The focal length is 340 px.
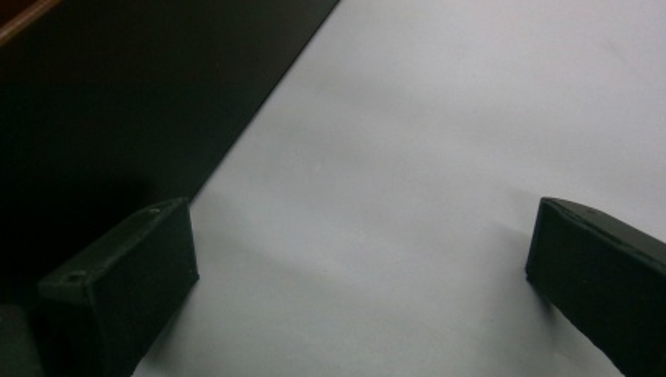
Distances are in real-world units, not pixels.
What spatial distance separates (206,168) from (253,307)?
50 mm

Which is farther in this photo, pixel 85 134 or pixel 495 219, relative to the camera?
pixel 495 219

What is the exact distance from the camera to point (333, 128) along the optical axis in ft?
0.439

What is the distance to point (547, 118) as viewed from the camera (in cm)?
13.3

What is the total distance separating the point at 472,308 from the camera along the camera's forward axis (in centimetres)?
10.3

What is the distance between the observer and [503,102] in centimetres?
13.7

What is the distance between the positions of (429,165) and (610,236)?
0.062 metres

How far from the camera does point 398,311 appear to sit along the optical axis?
0.340 ft

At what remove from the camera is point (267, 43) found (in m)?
0.127

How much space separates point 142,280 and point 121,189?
0.091 ft

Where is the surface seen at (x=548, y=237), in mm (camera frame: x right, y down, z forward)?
(54, 12, 84)

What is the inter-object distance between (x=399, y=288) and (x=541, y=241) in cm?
4.2

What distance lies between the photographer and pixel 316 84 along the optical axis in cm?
14.4

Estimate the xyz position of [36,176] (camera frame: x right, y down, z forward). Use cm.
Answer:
(-6.3, -0.2, 7.2)

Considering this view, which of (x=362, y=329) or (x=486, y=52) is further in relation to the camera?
(x=486, y=52)

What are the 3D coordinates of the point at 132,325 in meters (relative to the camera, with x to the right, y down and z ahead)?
(-0.037, 0.025, 0.063)

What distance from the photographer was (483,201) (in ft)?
0.388

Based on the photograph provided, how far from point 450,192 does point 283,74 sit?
0.272ft

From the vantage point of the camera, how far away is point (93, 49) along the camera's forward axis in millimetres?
73

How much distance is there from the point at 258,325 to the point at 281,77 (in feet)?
0.319
